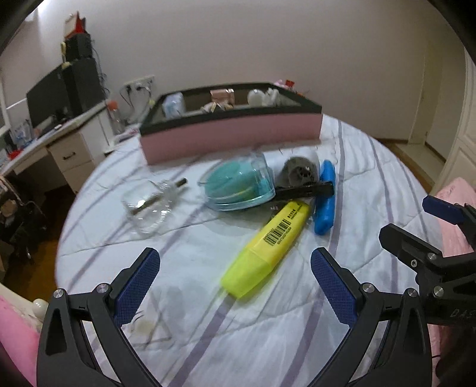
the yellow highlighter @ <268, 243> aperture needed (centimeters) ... 2.6
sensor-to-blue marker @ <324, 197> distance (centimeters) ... 15.0
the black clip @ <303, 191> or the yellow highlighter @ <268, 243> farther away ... black clip
